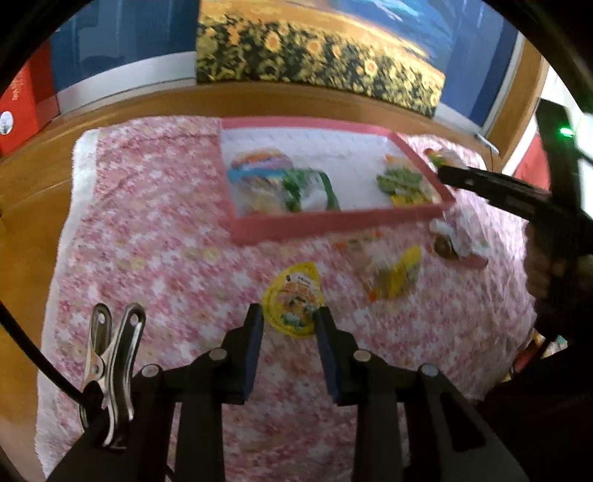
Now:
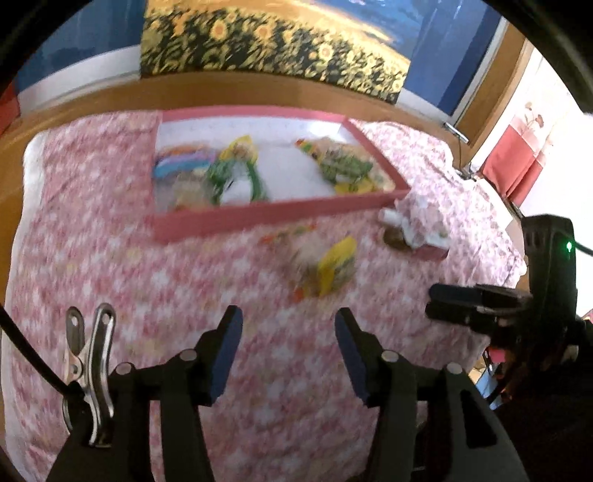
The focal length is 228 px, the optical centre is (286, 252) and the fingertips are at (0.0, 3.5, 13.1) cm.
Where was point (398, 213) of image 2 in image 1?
[447, 223]
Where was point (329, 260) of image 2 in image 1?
[401, 265]
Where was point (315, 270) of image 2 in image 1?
[386, 274]
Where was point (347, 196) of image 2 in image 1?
[406, 207]
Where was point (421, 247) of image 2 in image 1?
[467, 256]
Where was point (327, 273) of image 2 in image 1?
[398, 277]
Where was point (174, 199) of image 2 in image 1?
[249, 203]
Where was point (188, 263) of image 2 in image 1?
[269, 265]
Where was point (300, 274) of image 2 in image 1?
[373, 278]
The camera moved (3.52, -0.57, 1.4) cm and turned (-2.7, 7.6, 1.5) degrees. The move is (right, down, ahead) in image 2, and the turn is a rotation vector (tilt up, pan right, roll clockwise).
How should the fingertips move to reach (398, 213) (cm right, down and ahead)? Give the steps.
In image 1: (447, 223)
Lens distortion: too large to triangulate
Depth ~ 23.1 cm
Right of the camera ~ 12.6 cm
Down from the camera ~ -4.5 cm
From the fingertips = (right, down, depth) - fingertips = (12.6, -4.5, 23.1) - (0.0, 3.5, 13.1) = (12.6, -8.0, 10.0) cm
Between the fingers? no
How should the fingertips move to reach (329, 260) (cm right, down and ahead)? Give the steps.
In image 1: (401, 265)
Lens distortion: too large to triangulate
Depth ~ 14.3 cm
Right of the camera = (x - centre x) * depth / focal length = (329 - 286) * 14.3 / 228 = 2.7 cm
Down from the camera = (y - centre y) * depth / focal length = (260 - 252) * 14.3 / 228 = 0.5 cm
From the fingertips = (right, down, depth) - fingertips = (2.7, 0.5, 14.3) - (0.0, 3.5, 13.1) = (2.7, -3.0, 1.2) cm
Between the fingers? no
